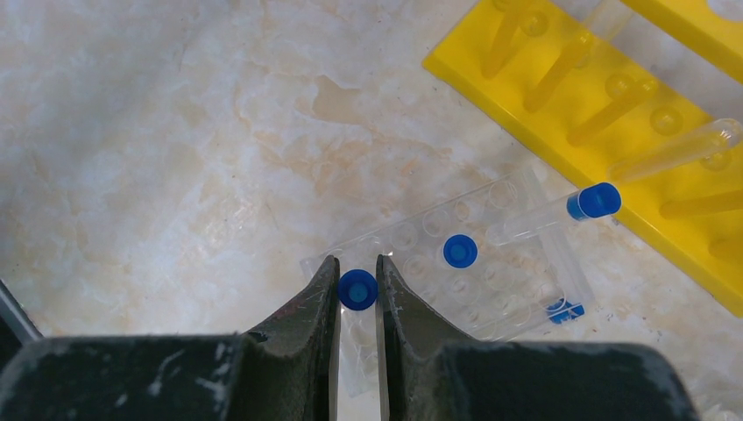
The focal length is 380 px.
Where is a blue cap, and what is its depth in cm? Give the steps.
Pixel: (357, 285)
Opposite edges: (357, 269), (357, 310)
Span in pixels = 310 − 269 = 41 px
Actual span ≈ 1.3 cm
Distance from the camera = focal length × actual span / span in pixels = 380 × 1.3 / 41 = 12.0 cm
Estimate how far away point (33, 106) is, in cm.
26.6
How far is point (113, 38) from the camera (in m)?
0.268
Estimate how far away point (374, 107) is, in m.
0.245
